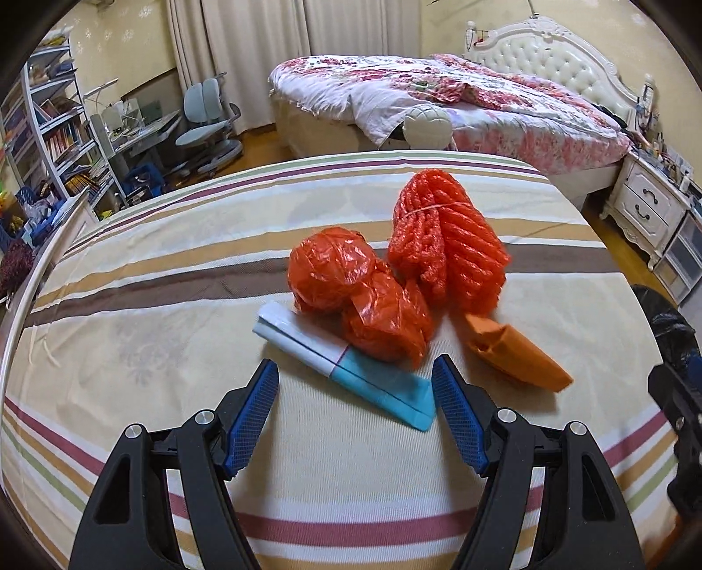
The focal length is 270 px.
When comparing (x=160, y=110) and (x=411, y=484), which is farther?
(x=160, y=110)

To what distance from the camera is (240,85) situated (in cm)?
175.2

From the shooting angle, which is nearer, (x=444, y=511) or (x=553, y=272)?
(x=444, y=511)

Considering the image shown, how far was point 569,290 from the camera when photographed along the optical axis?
0.458 feet

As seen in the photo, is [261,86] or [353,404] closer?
[353,404]

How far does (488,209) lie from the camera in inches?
7.63

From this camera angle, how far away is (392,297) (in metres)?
0.104

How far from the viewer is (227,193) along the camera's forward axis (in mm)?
243

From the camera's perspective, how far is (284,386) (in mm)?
120

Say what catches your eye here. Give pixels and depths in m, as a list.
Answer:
- striped bedsheet (176, 307): 0.155 m
- crumpled red plastic bag (360, 290): 0.106 m
- folded orange paper wrapper (513, 355): 0.094 m
- folded white-and-blue paper packet (347, 373): 0.114 m

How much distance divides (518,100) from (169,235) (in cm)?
93.3

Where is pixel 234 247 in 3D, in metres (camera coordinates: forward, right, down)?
(0.186, -0.090, -0.035)

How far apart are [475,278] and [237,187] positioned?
249 mm

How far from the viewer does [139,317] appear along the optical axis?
152mm

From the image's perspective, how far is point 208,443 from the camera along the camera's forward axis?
0.203ft

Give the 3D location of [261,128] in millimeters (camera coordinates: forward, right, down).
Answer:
(2185, -927, -1655)

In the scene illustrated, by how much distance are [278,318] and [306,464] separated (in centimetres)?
7.0

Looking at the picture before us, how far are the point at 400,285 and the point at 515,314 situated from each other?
0.238 feet
